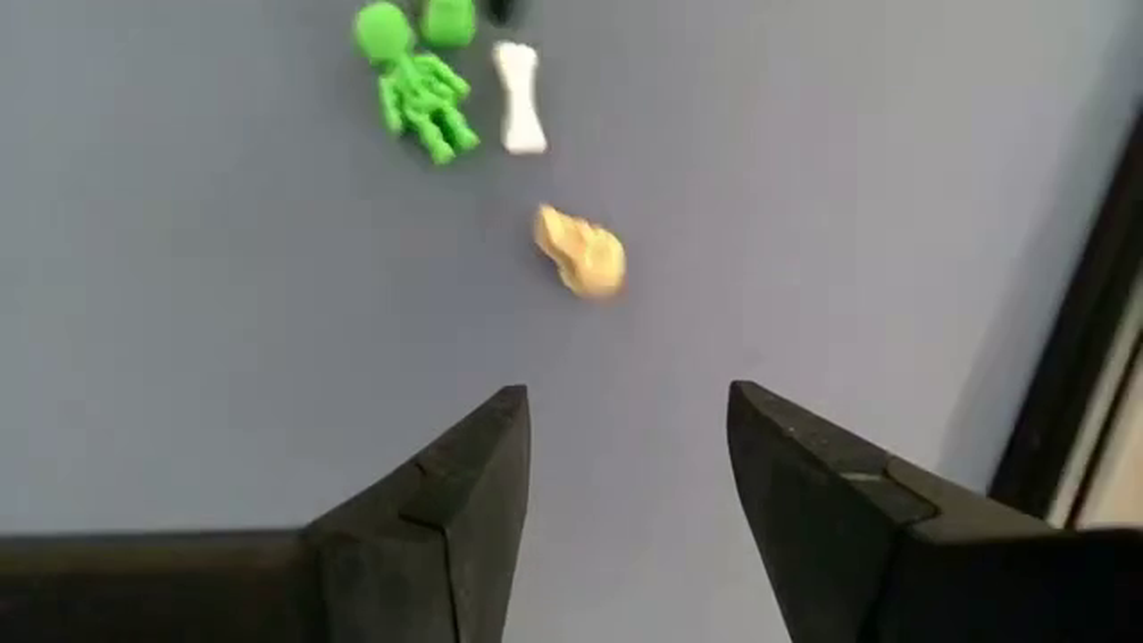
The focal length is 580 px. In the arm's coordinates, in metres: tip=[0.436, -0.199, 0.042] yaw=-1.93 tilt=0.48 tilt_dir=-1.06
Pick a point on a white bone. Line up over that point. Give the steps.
White bone: at (513, 56)
Where the gripper would land: (560, 396)
Gap right in the picture ≈ -0.014 m
Gap up in the picture ≈ 0.080 m
Picture right, in the arm's axes = (cos(yaw), sin(yaw)) = (cos(-1.93), sin(-1.93)) = (-0.352, -0.936)
Picture up, in the arm's axes = (-sin(yaw), cos(yaw)) = (0.936, -0.352)
Move = gap right * picture right + gap up * picture up = -0.014 * (-0.352, -0.936) + 0.080 * (0.936, -0.352) = (0.080, -0.015) m
Target = tip + move = (0.436, -0.199) + (0.080, -0.015) = (0.516, -0.214) m
Distance to move = sqrt(0.080^2 + (-0.015)^2) = 0.081 m
Lined up before the move (within 0.02 m)? 0.081 >= 0.02, so no
